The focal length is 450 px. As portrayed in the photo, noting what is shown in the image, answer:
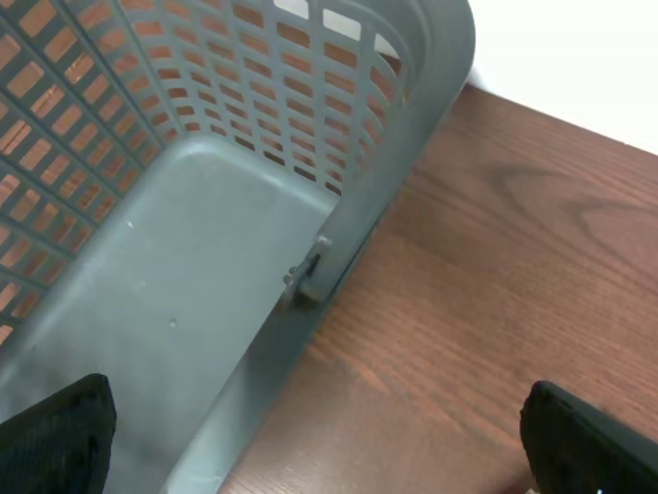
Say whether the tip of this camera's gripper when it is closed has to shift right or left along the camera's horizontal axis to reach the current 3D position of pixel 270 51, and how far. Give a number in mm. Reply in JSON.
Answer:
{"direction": "left", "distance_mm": 38}

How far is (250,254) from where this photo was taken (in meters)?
0.438

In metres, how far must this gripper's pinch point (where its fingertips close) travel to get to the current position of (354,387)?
0.329

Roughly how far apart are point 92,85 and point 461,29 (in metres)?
0.296

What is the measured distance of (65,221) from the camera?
1.280 feet

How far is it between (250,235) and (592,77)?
37.4 centimetres

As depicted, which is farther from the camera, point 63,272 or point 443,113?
point 63,272

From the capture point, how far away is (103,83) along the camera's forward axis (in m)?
0.359

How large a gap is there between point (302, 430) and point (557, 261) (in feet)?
0.969

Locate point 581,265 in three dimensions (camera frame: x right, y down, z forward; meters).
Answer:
(0.250, 0.018, 0.440)

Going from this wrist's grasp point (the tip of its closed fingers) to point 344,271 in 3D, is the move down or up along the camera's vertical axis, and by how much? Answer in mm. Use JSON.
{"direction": "up", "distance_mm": 25}

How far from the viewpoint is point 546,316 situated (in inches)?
16.71

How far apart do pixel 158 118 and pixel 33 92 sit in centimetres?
12.3

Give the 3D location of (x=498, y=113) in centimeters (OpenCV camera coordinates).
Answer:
(19.2, -15.1, 50.5)

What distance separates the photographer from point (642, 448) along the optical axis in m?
0.067

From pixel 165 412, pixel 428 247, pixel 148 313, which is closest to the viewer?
pixel 165 412

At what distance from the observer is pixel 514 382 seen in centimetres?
40.5

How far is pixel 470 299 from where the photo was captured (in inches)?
17.05

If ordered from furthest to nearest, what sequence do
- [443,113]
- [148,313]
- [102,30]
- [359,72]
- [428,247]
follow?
[428,247] > [148,313] > [102,30] > [359,72] > [443,113]

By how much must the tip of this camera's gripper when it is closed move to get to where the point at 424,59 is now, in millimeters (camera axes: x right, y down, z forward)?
(43, -116, 99)

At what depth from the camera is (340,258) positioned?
158 mm

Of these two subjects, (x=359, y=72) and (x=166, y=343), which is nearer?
(x=359, y=72)

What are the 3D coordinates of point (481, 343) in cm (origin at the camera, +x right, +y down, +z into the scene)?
(14.3, 9.1, 41.8)

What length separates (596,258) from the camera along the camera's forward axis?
44.1cm

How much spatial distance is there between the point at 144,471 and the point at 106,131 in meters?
0.298

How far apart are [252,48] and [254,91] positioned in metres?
0.046
